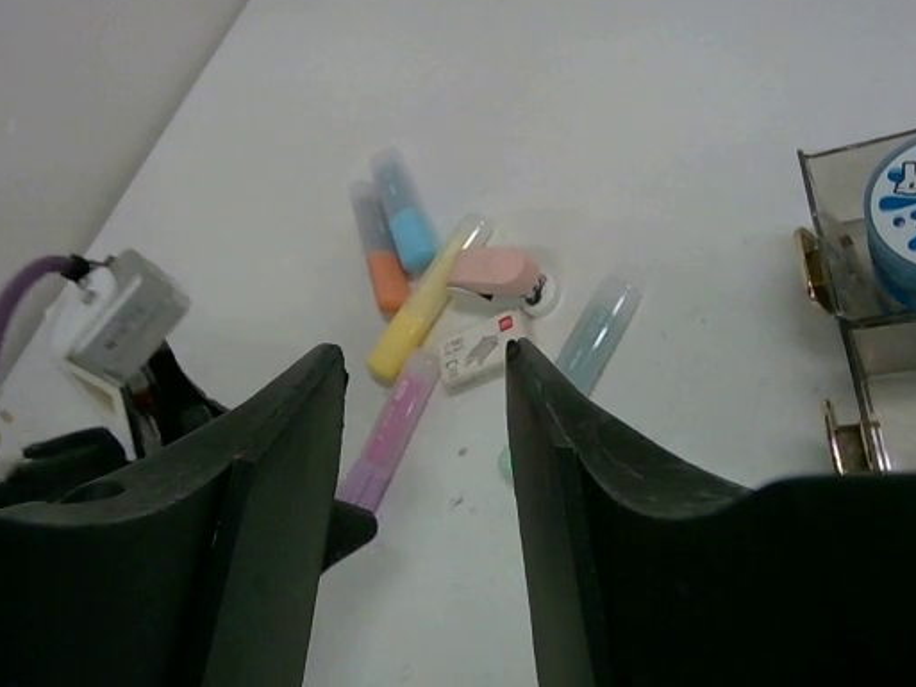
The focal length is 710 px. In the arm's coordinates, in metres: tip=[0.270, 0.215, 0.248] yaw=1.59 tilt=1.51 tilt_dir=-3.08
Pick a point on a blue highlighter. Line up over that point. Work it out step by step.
Blue highlighter: pixel (406, 215)
Spot straight below the gripper: (706, 560)
Error right in the image: about -0.144 m
Error up in the image: about 0.235 m
Image right, in the arm's axes = (cos(yaw), sin(yaw)) = (cos(1.59), sin(1.59)) = (-0.019, 1.000)
Image up, in the arm's axes = (-sin(yaw), cos(yaw)) = (-1.000, -0.019)
Move = error right * image right + error up * image up = -0.144 * (-0.019, 1.000) + 0.235 * (-1.000, -0.019) = (-0.232, -0.148) m
Target = tip + move = (0.270, 0.215) + (-0.232, -0.148) = (0.038, 0.067) m
Length of the move = sqrt((-0.232)^2 + (-0.148)^2) = 0.275 m
Lined up before the move (within 0.02 m)? 0.275 >= 0.02, so no
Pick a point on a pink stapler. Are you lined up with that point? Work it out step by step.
Pink stapler: pixel (500, 279)
Spot straight below the gripper: (706, 560)
Error right in the image: about -0.067 m
Error up in the image: about 0.144 m
Image right, in the arm's axes = (cos(yaw), sin(yaw)) = (cos(1.59), sin(1.59)) = (-0.019, 1.000)
Image up, in the arm's axes = (-sin(yaw), cos(yaw)) = (-1.000, -0.019)
Move = error right * image right + error up * image up = -0.067 * (-0.019, 1.000) + 0.144 * (-1.000, -0.019) = (-0.143, -0.070) m
Target = tip + move = (0.270, 0.215) + (-0.143, -0.070) = (0.127, 0.145) m
Length of the move = sqrt((-0.143)^2 + (-0.070)^2) = 0.159 m
Lined up (within 0.02 m)? 0.159 >= 0.02, so no
